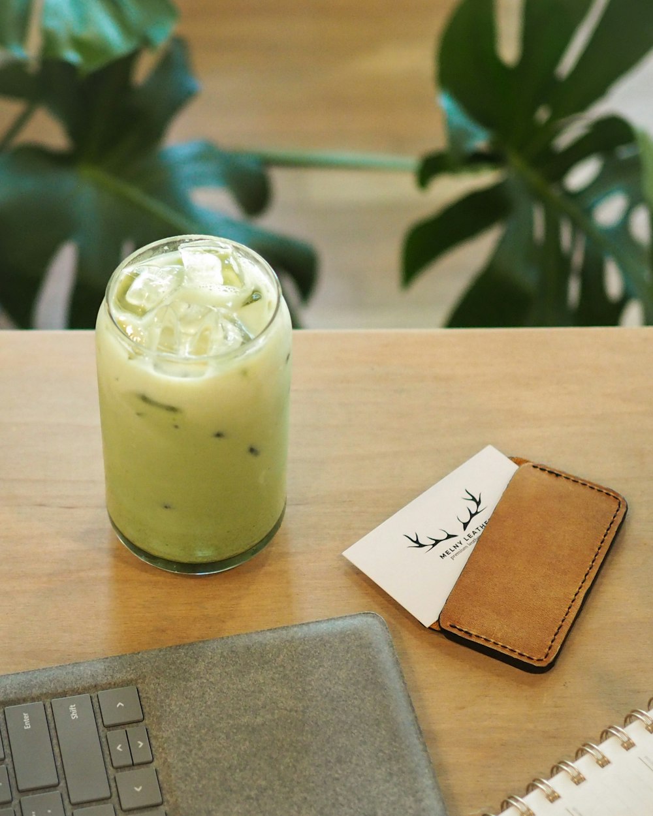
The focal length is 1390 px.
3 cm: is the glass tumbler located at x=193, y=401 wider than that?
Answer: Yes
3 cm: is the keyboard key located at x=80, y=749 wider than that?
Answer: No
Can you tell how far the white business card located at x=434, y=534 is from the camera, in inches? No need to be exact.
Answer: 23 in
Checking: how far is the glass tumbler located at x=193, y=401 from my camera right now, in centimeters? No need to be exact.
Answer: 49 cm
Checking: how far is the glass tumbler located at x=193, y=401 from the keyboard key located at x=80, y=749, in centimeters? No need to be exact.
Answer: 13 cm
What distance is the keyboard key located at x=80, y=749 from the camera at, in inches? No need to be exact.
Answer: 19 in
